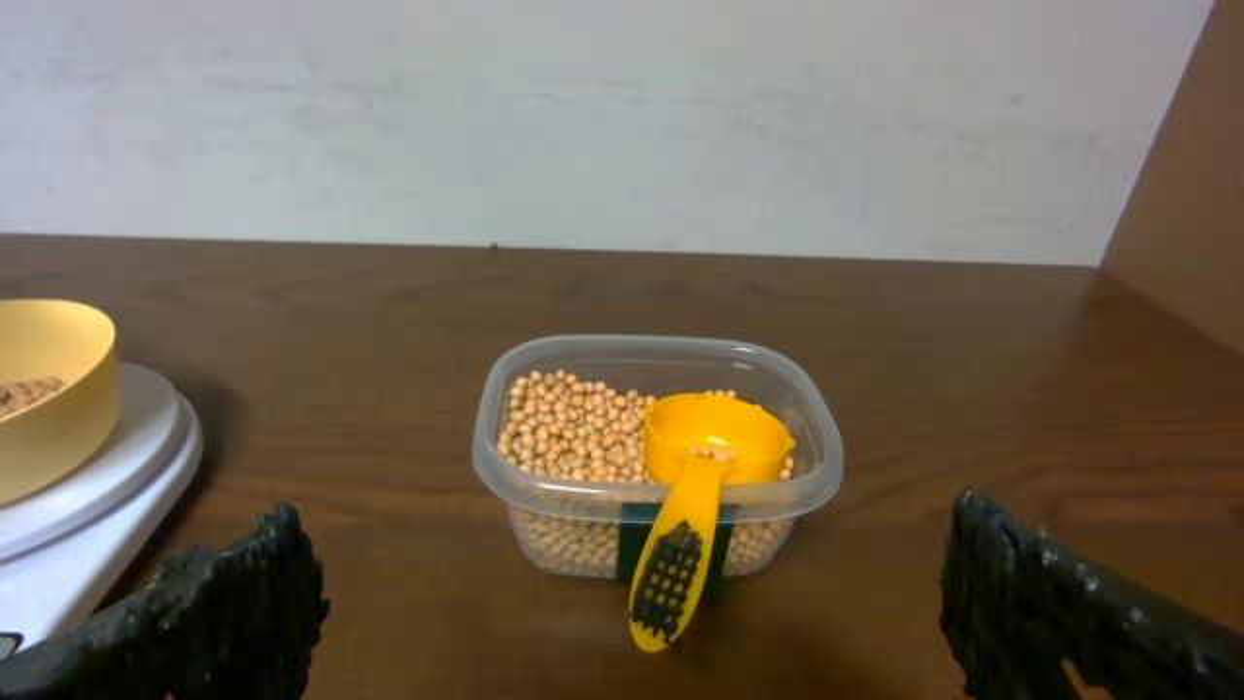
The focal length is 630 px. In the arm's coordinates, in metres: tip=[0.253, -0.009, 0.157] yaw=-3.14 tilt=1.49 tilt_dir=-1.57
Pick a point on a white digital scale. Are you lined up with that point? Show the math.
White digital scale: at (80, 525)
Going straight down, the gripper lands: below the picture
Error right in the picture ≈ -0.225 m
Error up in the picture ≈ 0.129 m
Picture right, in the arm's axes = (cos(yaw), sin(yaw)) = (cos(-3.14), sin(-3.14)) = (-1.000, -0.002)
Picture up, in the arm's axes = (-sin(yaw), cos(yaw)) = (0.002, -1.000)
Move = error right × picture right + error up × picture up = -0.225 × (-1.000, -0.002) + 0.129 × (0.002, -1.000) = (0.225, -0.129) m
Goal = tip + move = (0.253, -0.009) + (0.225, -0.129) = (0.478, -0.138) m
Distance to move = √(0.225² + (-0.129)²) = 0.259 m
Lined up (within 0.02 m)? 0.259 ≥ 0.02, so no
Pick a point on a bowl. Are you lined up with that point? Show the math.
Bowl: at (59, 333)
Going straight down, the gripper lands: below the picture
Error right in the picture ≈ -0.275 m
Error up in the picture ≈ 0.205 m
Picture right, in the arm's axes = (cos(yaw), sin(yaw)) = (cos(-3.14), sin(-3.14)) = (-1.000, -0.002)
Picture up, in the arm's axes = (-sin(yaw), cos(yaw)) = (0.002, -1.000)
Move = error right × picture right + error up × picture up = -0.275 × (-1.000, -0.002) + 0.205 × (0.002, -1.000) = (0.275, -0.204) m
Goal = tip + move = (0.253, -0.009) + (0.275, -0.204) = (0.528, -0.213) m
Distance to move = √(0.275² + (-0.204)²) = 0.342 m
Lined up (within 0.02 m)? 0.342 ≥ 0.02, so no
